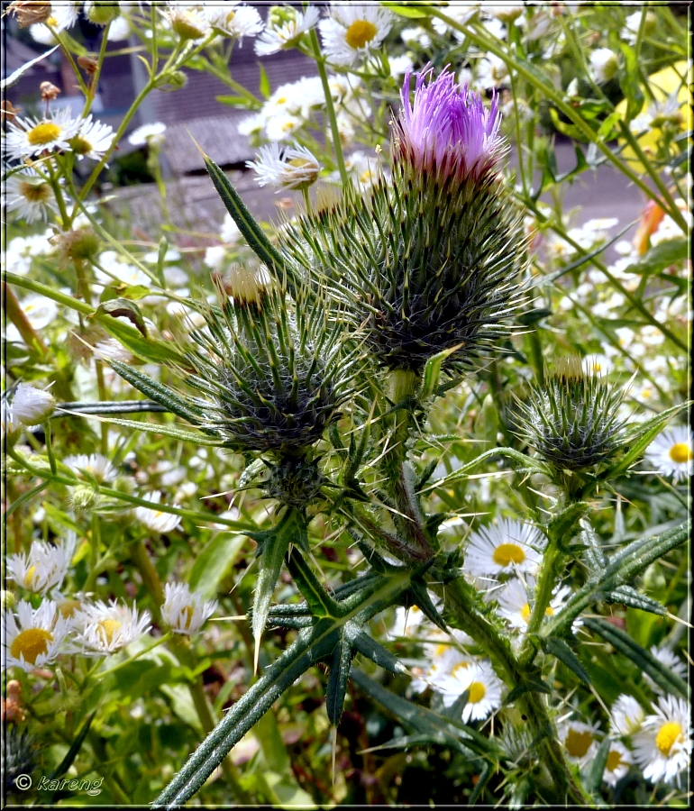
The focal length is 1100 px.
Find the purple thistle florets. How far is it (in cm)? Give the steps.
Location: (447, 128)
Edge pixels: (401, 92), (495, 166)
Size in pixels = sqrt((495 - 401)^2 + (166 - 92)^2) = 120 px
True size: about 1.8 cm
Distance from the camera = focal length * true size / size in pixels = 1100 * 1.8 / 120 = 16.5 cm
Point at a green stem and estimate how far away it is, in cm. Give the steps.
Location: (330, 107)
Edge pixels: (314, 28), (344, 186)
Size in pixels = sqrt((344 - 314)^2 + (186 - 28)^2) = 161 px
True size: about 3.4 cm
Distance from the camera = focal length * true size / size in pixels = 1100 * 3.4 / 161 = 23.2 cm
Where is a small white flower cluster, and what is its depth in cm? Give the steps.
Location: (297, 107)
Edge pixels: (240, 133), (358, 80)
Size in pixels = sqrt((358 - 240)^2 + (133 - 80)^2) = 129 px
True size: about 3.3 cm
Distance from the camera = focal length * true size / size in pixels = 1100 * 3.3 / 129 = 28.1 cm
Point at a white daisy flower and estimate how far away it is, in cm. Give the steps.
Location: (664, 741)
Edge pixels: (655, 782), (674, 697)
Size in pixels = sqrt((674 - 655)^2 + (782 - 697)^2) = 87 px
True size: about 1.8 cm
Distance from the camera = focal length * true size / size in pixels = 1100 * 1.8 / 87 = 22.8 cm
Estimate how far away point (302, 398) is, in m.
0.160
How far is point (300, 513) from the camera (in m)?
0.159
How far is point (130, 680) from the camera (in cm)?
23.4
